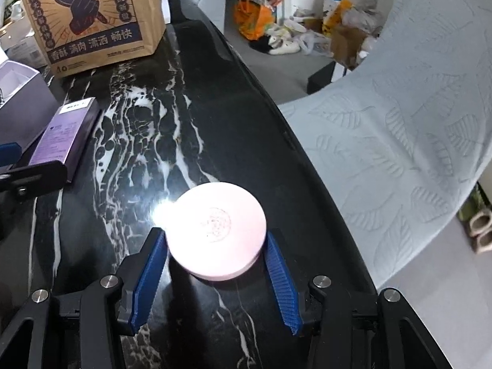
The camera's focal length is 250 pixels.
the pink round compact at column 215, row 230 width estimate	4.8cm.
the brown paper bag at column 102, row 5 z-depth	21.2cm.
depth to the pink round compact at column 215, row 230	11.4cm.
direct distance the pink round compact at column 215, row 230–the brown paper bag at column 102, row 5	27.0cm.
